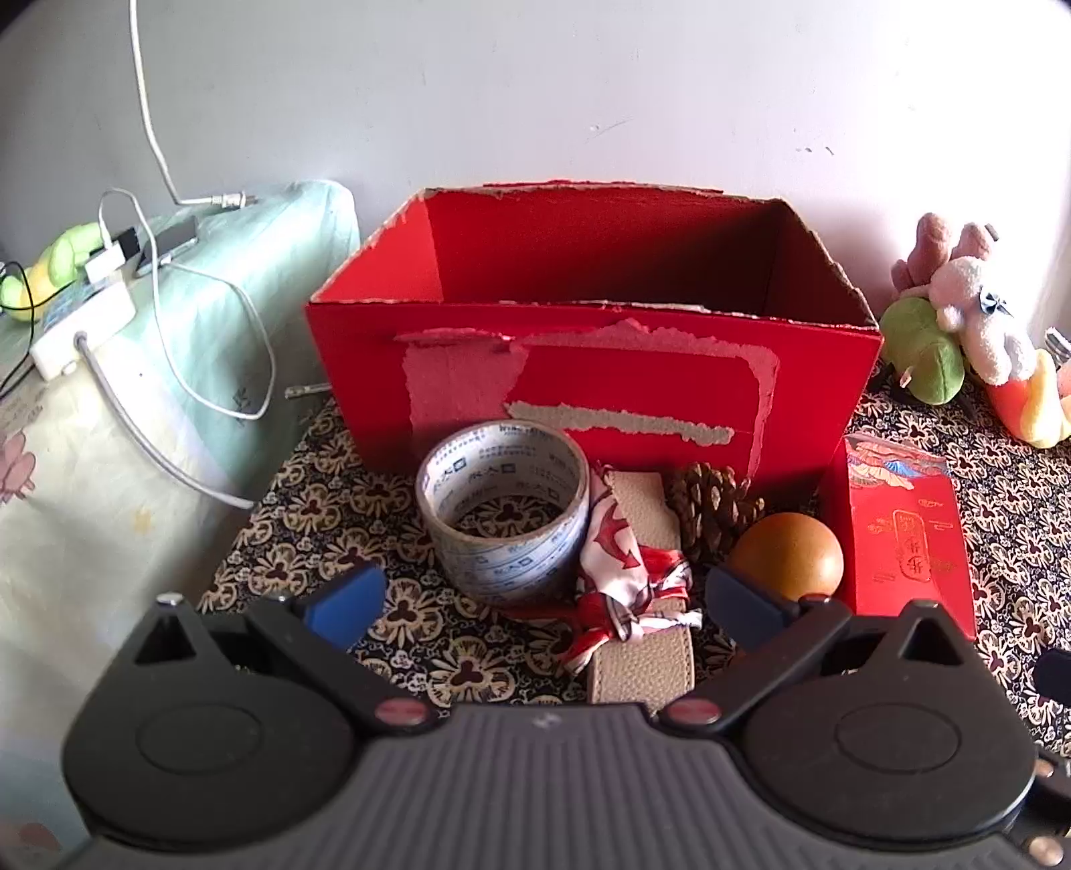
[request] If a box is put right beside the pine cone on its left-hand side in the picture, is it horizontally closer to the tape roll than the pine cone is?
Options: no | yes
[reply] yes
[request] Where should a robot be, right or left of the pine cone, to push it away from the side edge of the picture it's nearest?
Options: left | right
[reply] right
